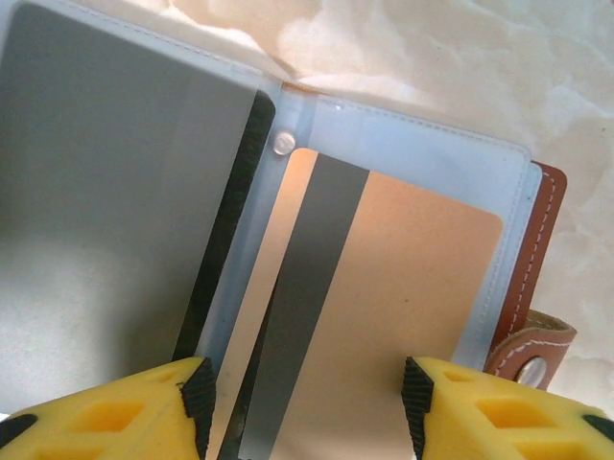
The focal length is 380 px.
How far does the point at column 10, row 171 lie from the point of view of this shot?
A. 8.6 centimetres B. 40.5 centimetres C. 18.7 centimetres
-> A
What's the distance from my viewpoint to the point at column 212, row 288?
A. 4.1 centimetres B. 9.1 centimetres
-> B
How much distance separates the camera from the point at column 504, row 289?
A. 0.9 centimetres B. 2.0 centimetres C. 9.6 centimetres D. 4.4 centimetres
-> C
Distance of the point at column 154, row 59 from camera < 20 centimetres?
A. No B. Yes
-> B
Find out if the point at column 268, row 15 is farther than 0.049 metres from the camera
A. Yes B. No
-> A
